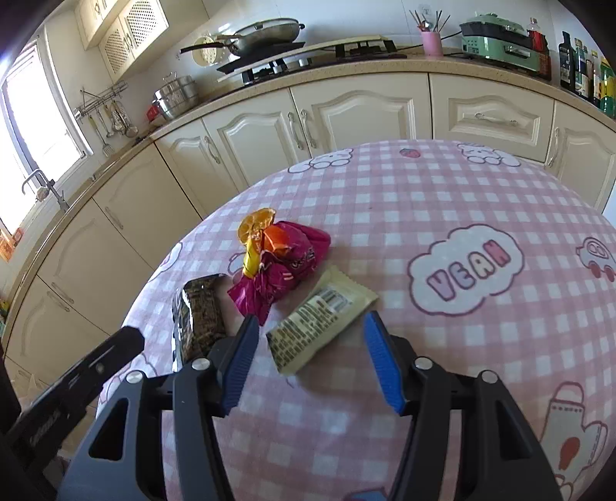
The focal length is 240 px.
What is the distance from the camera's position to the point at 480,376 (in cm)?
6.2

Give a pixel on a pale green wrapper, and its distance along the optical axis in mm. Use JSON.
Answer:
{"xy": [322, 316], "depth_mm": 126}

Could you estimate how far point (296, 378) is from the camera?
4.64 inches

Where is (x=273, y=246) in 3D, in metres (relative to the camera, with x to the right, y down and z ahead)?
(-0.022, -0.007, 0.142)

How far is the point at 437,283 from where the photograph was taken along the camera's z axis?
0.428ft

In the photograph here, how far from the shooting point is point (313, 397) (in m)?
0.11

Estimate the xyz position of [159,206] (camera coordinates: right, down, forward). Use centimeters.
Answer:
(-78.2, -26.5, 103.2)

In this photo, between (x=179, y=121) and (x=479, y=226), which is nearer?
(x=479, y=226)

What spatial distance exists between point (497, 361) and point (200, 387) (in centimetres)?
13.9

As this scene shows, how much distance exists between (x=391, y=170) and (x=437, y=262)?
11.8cm

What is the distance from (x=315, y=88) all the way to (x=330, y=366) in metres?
0.71

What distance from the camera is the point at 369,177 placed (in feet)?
0.71

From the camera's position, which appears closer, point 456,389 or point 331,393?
point 456,389

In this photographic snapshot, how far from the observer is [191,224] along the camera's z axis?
49.61 inches

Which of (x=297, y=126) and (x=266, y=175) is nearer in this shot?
(x=297, y=126)

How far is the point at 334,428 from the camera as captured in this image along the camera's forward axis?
9.5cm

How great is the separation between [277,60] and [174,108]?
812 mm

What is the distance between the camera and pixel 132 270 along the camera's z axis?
92.3cm
